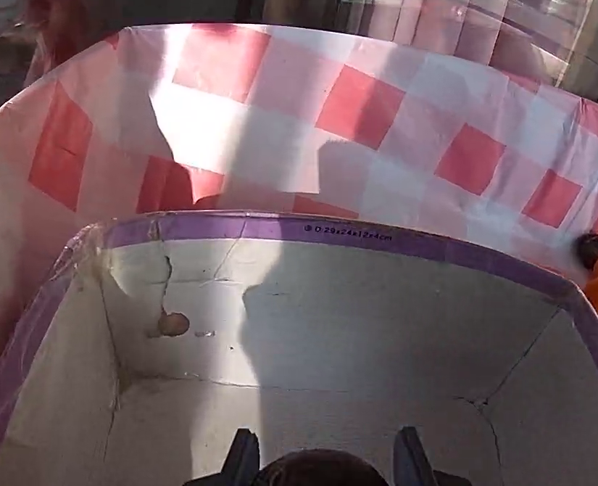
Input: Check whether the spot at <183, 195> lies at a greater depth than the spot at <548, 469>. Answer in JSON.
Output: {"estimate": true}
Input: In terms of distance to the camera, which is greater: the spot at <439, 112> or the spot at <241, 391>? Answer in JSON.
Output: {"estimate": "spot at <439, 112>"}
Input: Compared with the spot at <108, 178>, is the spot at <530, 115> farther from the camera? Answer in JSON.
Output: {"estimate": true}
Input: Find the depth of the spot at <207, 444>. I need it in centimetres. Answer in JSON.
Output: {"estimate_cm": 22}
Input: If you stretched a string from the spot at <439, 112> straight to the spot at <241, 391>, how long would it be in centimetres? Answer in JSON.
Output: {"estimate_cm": 26}
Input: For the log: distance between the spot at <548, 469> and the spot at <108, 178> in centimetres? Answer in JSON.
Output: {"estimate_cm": 30}
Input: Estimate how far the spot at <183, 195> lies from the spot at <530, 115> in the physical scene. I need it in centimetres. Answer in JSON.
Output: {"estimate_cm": 29}
